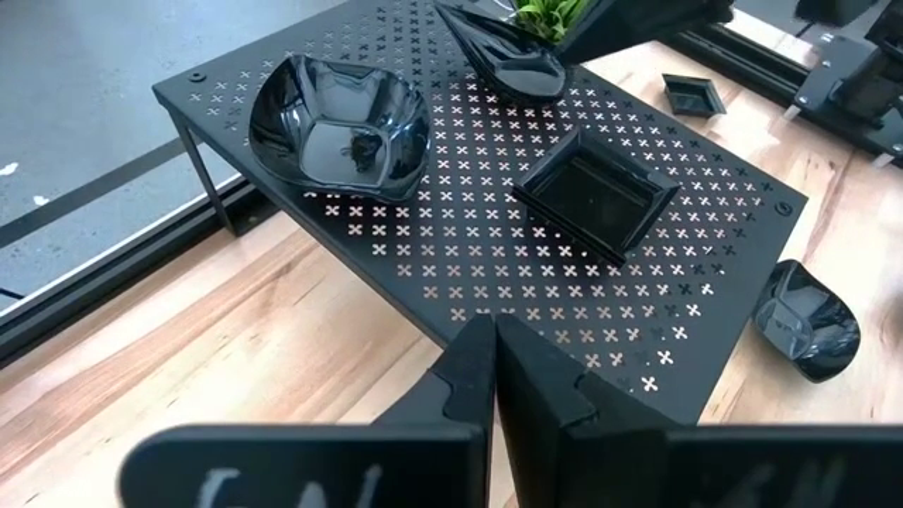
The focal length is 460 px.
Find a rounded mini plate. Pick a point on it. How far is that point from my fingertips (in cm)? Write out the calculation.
Where the fingertips would meet: pixel (497, 338), depth ≈ 11.0 cm
Rounded mini plate: pixel (340, 115), depth ≈ 24.6 cm
Forward = object depth - fingertip depth = 24.6 - 11.0 = 13.6 cm
Right of the fingertips ≈ -7.2 cm
Down from the fingertips ≈ -9.7 cm
Distance = sqrt(forward^2 + right^2 + down^2) = sqrt(13.6^2 + (-7.2)^2 + (-9.7)^2) = 18.2 cm
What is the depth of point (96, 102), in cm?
156.2
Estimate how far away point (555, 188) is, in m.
0.23
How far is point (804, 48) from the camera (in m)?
0.63
